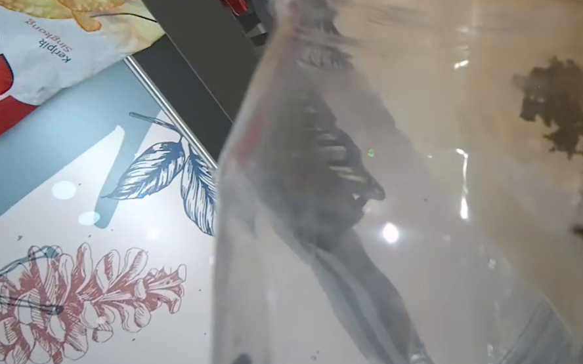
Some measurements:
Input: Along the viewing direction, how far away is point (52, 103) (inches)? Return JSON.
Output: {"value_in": 17.2}
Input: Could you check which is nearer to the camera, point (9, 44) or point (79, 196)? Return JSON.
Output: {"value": "point (9, 44)"}
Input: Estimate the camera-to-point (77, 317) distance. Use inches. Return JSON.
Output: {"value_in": 19.8}
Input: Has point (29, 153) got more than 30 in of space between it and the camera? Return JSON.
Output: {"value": false}
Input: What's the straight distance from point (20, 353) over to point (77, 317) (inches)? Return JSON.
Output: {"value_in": 2.1}
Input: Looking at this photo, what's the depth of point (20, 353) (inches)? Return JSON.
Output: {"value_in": 19.9}
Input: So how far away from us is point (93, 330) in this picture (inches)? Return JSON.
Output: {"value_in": 20.0}
